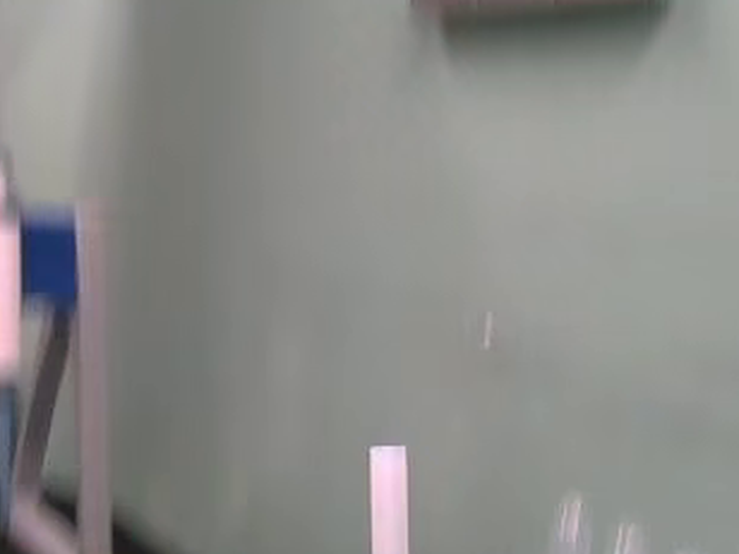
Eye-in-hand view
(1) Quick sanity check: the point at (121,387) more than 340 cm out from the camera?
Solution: No
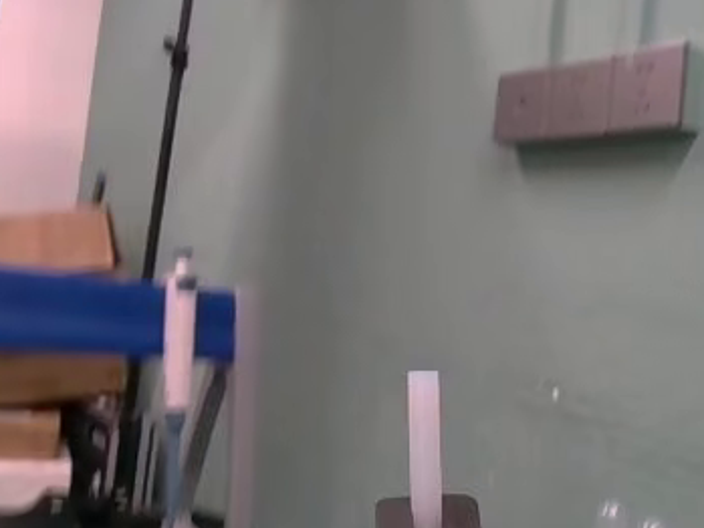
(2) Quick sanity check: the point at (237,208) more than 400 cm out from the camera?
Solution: No
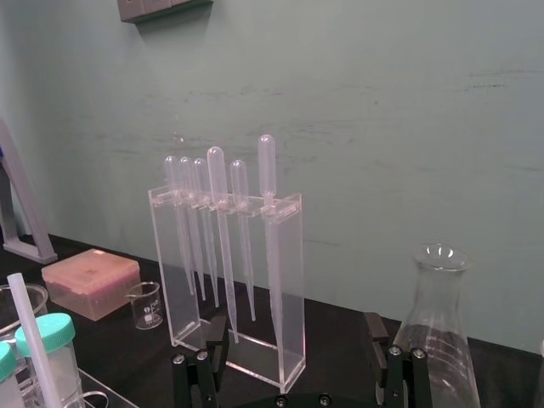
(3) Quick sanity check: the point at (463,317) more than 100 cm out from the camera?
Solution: No
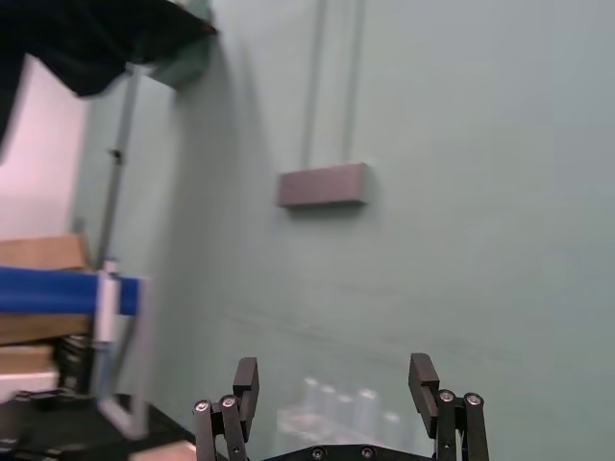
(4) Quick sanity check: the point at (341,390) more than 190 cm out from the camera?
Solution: No
